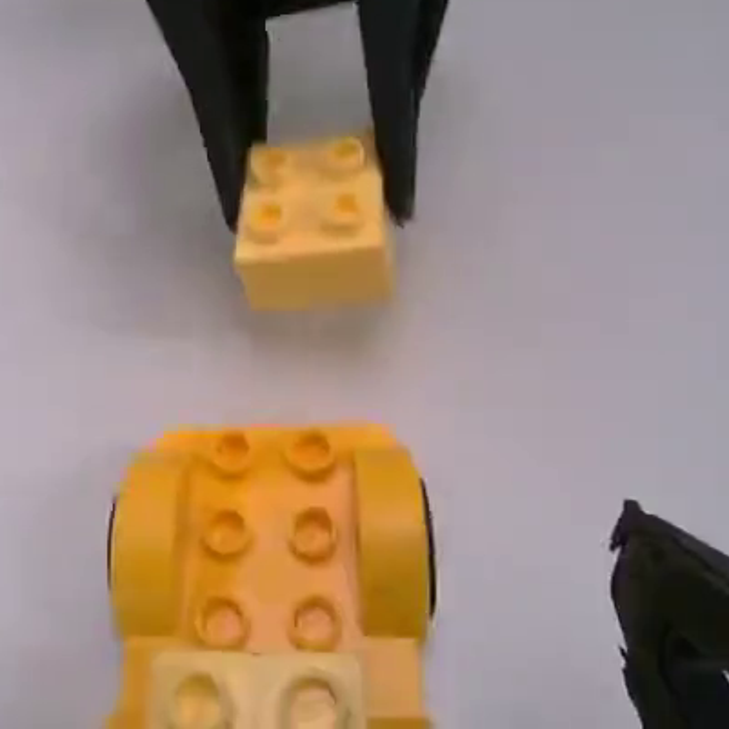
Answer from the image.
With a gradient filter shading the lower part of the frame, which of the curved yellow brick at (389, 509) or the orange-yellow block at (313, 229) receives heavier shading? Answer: The curved yellow brick.
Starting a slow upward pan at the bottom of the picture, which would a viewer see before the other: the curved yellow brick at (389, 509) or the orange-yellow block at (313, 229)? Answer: The curved yellow brick.
